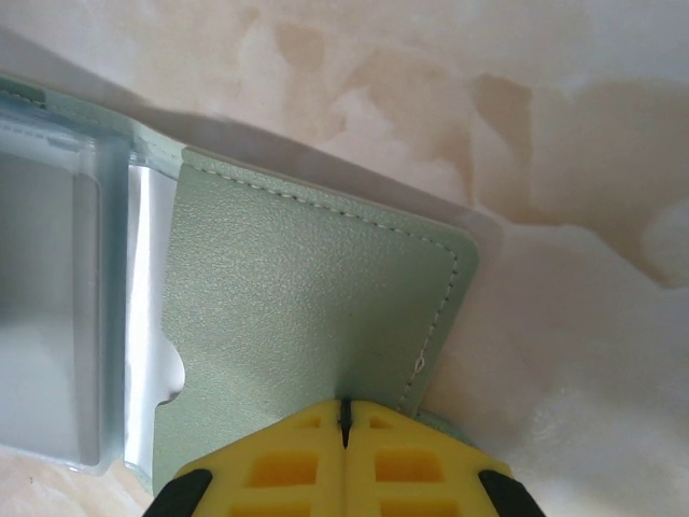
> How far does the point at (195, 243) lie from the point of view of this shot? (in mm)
89 millimeters
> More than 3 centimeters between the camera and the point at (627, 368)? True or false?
true
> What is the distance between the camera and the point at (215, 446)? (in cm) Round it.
11 centimeters
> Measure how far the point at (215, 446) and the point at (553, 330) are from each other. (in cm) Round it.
9 centimeters
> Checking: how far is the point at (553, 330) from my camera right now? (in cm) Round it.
8 centimeters
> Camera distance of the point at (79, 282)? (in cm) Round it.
9 centimeters
